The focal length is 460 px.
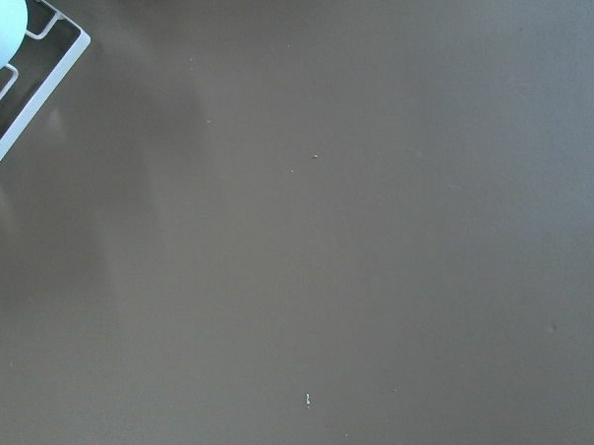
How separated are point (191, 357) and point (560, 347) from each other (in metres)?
0.29

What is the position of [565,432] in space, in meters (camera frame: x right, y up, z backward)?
(0.212, -0.166, -0.354)

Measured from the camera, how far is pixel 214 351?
35.8cm

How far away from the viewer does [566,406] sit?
0.35 m

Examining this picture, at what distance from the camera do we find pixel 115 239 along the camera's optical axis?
36.2 centimetres

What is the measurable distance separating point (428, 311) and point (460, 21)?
23.5 cm

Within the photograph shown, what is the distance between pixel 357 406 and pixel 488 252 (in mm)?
159

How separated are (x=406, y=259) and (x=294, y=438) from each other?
165 millimetres

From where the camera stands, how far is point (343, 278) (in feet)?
1.18

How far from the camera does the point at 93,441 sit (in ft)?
1.16

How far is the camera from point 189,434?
355 mm

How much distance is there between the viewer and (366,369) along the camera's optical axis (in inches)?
14.06

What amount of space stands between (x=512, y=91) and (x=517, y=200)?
0.09 m

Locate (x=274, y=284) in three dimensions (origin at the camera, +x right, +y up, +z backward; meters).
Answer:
(-0.017, -0.049, -0.360)

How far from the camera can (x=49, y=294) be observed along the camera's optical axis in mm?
360

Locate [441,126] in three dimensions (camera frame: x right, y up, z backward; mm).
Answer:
(115, 77, -366)

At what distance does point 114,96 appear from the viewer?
36.7cm

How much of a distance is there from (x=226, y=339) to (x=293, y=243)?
92mm
